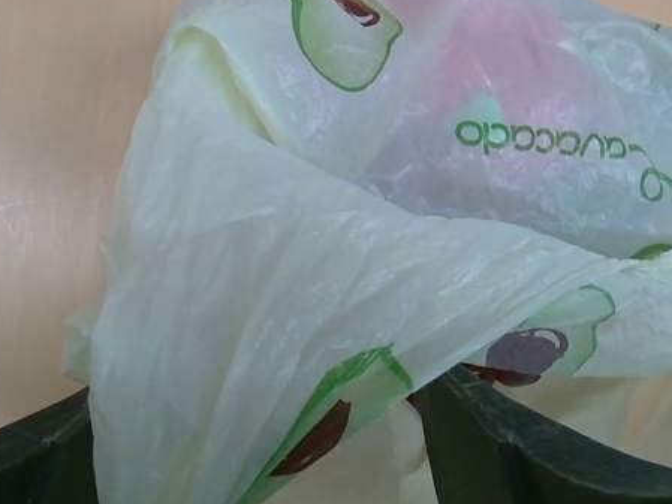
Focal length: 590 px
Prompt: Tell me the distance from the viewpoint to the point at (376, 440).
Response: 10.6 in

Prompt: Give me the depth of the point at (412, 382).
Response: 4.9 in

Prompt: Say which is more distant from the camera: the point at (89, 252) or the point at (391, 53).
Response: The point at (89, 252)

